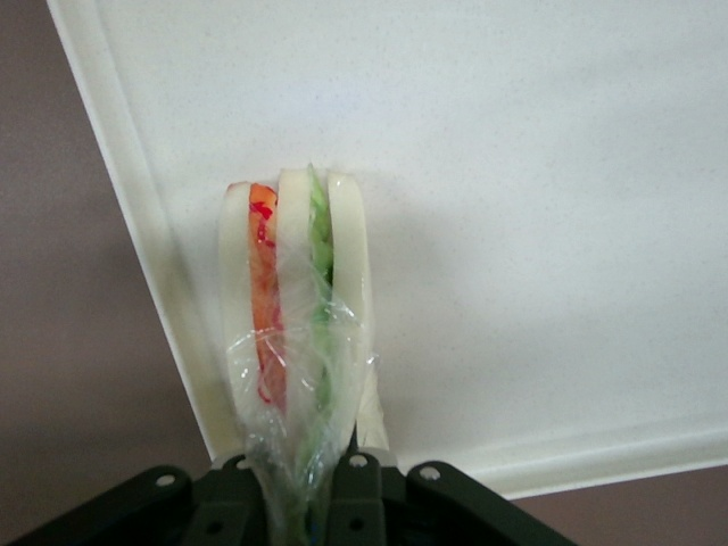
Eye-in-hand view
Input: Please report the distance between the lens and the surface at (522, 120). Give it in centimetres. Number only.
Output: 17.0
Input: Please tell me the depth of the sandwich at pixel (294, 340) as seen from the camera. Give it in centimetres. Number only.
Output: 12.6
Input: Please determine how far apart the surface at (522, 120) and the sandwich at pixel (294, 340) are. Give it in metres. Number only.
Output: 0.121
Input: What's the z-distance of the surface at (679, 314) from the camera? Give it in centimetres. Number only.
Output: 18.9
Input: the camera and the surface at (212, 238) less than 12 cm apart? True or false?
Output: false
